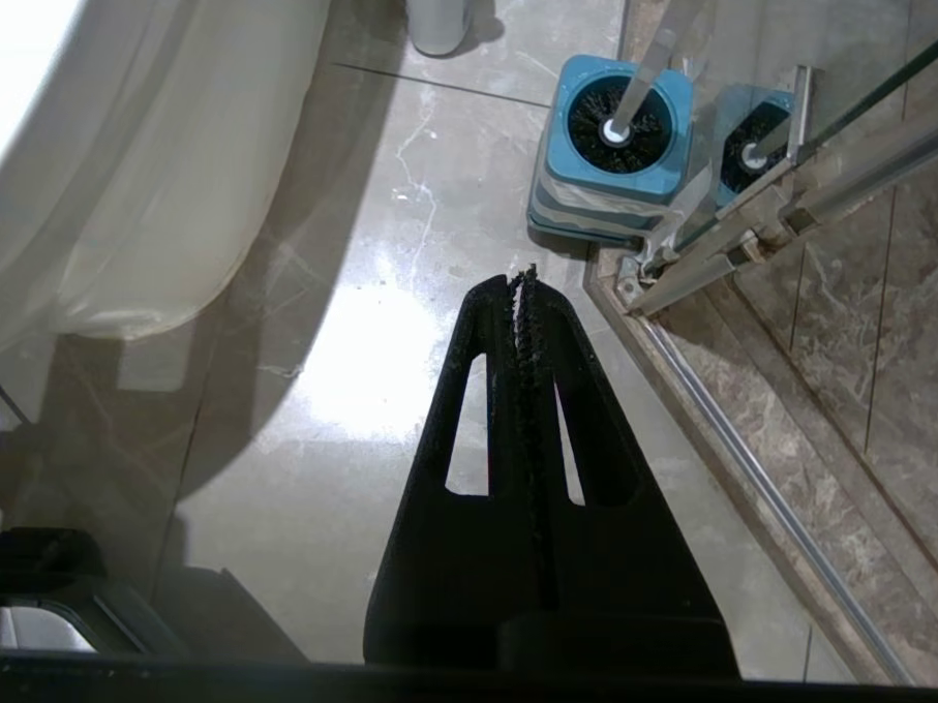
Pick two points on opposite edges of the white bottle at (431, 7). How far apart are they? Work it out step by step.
Physical size ≈ 5.9 cm
Endpoints: (406, 7), (470, 7)
Size in the image = 470 - 406 = 64 px
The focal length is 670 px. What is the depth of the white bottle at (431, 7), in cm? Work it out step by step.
Distance = focal length × physical size / size in the image = 670 × 5.9 / 64 = 61.8 cm
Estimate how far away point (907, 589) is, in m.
0.577
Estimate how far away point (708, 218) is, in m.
0.445
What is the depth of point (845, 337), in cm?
63.2
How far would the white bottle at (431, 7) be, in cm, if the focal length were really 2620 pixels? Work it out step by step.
Distance = focal length × physical size / size in the image = 2620 × 5.9 / 64 = 241.5 cm
